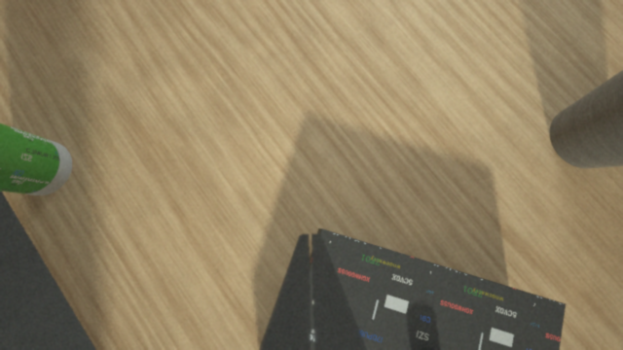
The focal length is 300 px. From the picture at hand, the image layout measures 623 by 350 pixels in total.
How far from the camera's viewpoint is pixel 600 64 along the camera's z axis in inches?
12.45

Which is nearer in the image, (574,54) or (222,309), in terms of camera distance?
(222,309)

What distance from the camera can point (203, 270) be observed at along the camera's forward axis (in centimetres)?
27.4

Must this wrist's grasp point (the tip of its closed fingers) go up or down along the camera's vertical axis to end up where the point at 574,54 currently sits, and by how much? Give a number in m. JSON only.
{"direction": "up", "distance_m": 0.148}

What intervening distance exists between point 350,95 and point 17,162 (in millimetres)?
290

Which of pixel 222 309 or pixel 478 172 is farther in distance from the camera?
pixel 478 172

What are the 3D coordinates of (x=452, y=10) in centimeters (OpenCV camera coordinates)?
(15.3, -17.9, 32.6)

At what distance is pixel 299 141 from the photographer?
29.7 cm

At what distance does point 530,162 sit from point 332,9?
0.843 ft

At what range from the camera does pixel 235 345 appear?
0.263m

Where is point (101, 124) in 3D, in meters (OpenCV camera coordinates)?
(-0.208, -0.050, 0.298)

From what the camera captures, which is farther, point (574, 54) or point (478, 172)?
point (574, 54)

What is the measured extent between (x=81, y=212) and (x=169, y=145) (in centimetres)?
10.1

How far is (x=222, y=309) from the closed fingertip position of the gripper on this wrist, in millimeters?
214

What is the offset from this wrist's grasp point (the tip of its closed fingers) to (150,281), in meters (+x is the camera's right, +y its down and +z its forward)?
(-0.146, 0.076, 0.175)

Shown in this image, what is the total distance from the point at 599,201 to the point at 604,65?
5.78 inches

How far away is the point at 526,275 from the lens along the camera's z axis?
0.277m

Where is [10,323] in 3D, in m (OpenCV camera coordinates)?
(-1.009, 0.497, 1.005)

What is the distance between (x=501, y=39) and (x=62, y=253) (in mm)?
485

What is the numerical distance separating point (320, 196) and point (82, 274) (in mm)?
228

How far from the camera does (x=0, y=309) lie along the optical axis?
101.2 cm

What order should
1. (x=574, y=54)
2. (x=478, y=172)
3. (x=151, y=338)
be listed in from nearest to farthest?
(x=151, y=338)
(x=478, y=172)
(x=574, y=54)

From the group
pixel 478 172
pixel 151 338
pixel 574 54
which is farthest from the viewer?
pixel 574 54

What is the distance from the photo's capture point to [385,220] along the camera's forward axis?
28.5cm

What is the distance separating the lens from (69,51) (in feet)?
1.023

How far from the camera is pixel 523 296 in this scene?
0.703 ft

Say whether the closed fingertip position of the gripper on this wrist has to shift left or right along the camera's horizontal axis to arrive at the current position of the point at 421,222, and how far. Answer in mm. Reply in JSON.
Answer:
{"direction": "right", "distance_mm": 104}
